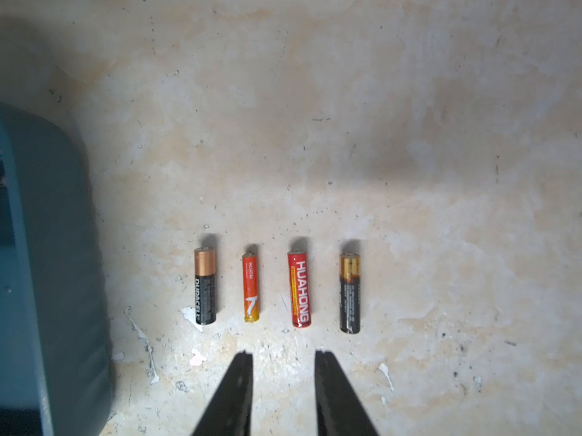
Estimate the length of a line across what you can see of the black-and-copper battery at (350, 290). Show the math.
Actual size ≈ 5.0 cm
Opposite edges: (350, 253), (350, 333)
Size in pixels = 333 - 253 = 80 px
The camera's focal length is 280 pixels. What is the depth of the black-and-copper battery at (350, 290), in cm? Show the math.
Depth = focal length × actual size / size in pixels = 280 × 5.0 / 80 = 17.5 cm
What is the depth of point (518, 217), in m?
0.19
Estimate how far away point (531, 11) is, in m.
0.18
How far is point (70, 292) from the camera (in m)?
0.17
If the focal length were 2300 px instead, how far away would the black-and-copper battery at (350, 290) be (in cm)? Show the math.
Depth = focal length × actual size / size in pixels = 2300 × 5.0 / 80 = 143.8 cm
